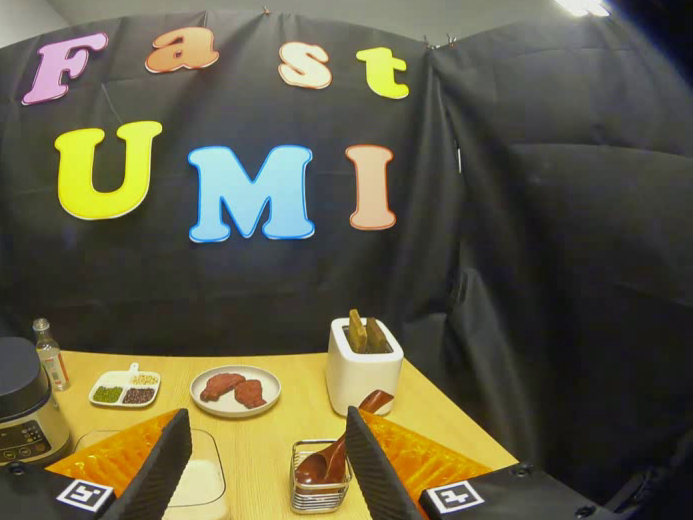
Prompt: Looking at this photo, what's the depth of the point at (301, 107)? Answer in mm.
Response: 883 mm

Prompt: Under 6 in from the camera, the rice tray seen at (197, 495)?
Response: No

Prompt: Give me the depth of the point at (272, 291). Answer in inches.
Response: 35.0 in

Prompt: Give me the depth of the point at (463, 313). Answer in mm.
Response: 1028 mm

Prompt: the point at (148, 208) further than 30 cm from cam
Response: Yes

